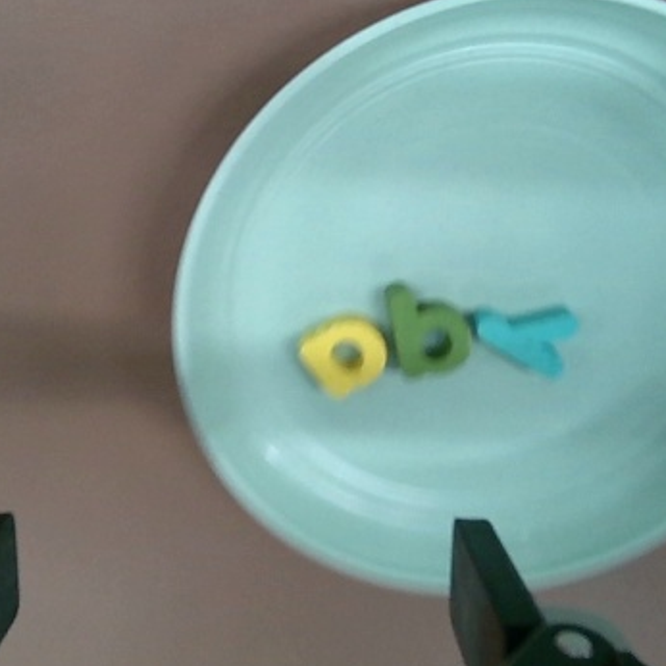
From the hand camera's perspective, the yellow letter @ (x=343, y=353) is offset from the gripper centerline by two centimetres up.
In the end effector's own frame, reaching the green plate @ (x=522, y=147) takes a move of eight centimetres right, nine centimetres up and seven centimetres forward.
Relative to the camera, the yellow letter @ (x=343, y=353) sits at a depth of twenty-five centimetres.
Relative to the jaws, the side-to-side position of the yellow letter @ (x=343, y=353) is three centimetres right.
